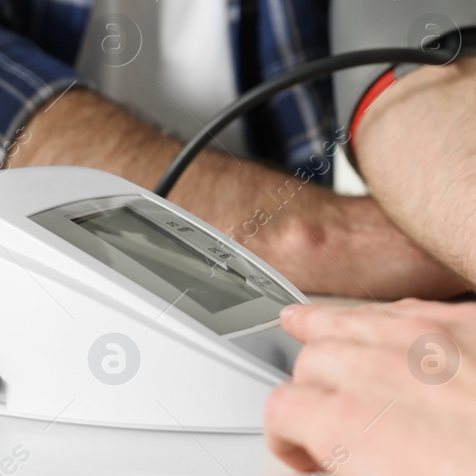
(1) Measured from the camera, is the spot at pixel 359,462 farther than the spot at pixel 34,101?
Solution: No
(2) Measured from the camera, is the blood pressure cuff at 418,1 farther than the blood pressure monitor at 87,306?
Solution: Yes
(3) Measured from the camera, is the spot at pixel 395,442 farther than the black rubber tube at 283,85?
Solution: No
(4) how far is the blood pressure cuff at 418,1 from the black rubber tube at 283,85 in real life
Answer in mm. A rough figure will do.
Solution: 142mm
